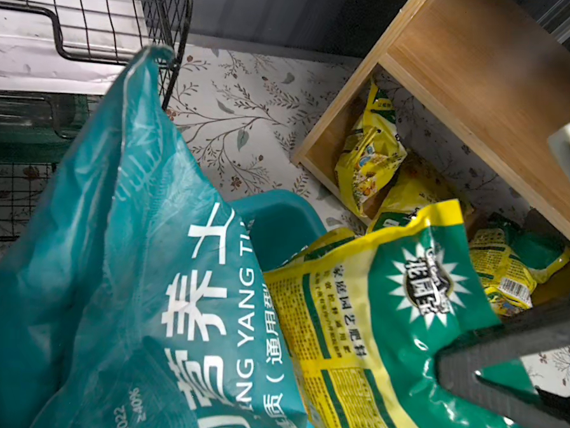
Where along the depth axis is pixel (551, 105), counting from the camera? Measure in centimeters. Tell me briefly. Answer: 49.9 centimeters from the camera.
Which is further into the scene, pixel (36, 172) or pixel (374, 194)? Tell me briefly. Answer: The more distant is pixel (374, 194).
What distance is pixel (551, 345) from the camera at? Measure in centimeters. Tell me briefly. Answer: 17.8 centimeters or so.
Estimate depth: pixel (523, 17). Measure in centimeters. Tell me briefly. Answer: That's 57.2 centimeters.
Pixel (180, 144) — depth? Measure in centimeters. Tell me briefly. Answer: 16.8 centimeters from the camera.
